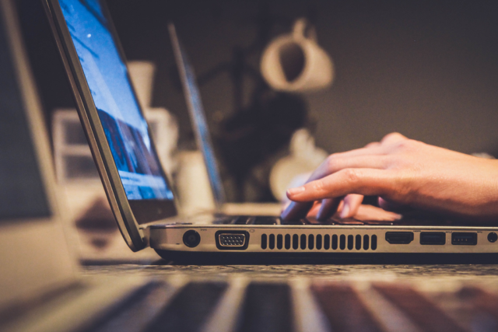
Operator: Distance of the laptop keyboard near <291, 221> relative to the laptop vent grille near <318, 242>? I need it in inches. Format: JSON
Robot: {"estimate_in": 1.3}
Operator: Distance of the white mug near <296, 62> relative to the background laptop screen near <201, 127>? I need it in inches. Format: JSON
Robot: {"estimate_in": 7.2}
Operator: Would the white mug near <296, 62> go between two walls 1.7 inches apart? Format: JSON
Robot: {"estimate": false}
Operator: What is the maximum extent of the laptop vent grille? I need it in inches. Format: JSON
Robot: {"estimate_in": 2.1}
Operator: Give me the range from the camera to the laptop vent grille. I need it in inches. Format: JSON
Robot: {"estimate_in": 7.8}
